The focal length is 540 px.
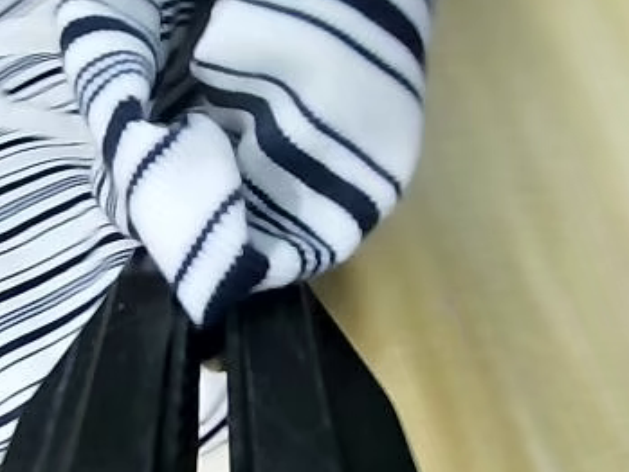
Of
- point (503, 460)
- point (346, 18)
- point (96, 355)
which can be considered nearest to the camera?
point (96, 355)

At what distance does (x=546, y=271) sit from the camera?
180 mm

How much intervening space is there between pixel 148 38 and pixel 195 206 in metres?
0.04

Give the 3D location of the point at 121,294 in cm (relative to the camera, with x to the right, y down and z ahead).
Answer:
(-2.5, 0.8, 6.8)

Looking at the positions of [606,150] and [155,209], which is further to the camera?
[606,150]

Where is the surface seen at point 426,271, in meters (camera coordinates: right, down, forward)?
(0.035, 0.011, 0.183)

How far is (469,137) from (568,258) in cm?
4.8

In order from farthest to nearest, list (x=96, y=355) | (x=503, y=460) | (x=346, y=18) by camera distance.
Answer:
(x=503, y=460) → (x=346, y=18) → (x=96, y=355)

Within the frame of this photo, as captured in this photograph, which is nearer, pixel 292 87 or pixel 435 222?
pixel 292 87

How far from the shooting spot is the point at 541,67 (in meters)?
0.19

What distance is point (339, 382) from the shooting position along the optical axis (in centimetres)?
6.5

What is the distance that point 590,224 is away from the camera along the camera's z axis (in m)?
0.18

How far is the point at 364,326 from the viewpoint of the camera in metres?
0.18

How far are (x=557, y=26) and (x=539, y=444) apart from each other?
134 mm

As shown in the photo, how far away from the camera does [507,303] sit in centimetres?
17.9

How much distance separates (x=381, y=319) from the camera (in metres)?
0.18

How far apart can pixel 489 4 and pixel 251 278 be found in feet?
0.57

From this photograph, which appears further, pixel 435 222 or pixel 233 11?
pixel 435 222

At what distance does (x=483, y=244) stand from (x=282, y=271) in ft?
0.41

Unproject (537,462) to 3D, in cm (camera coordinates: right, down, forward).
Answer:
(6.2, 6.4, 17.1)

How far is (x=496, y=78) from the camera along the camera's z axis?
0.639ft

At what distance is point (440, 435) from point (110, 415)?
137mm

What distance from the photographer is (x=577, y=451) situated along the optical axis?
170mm
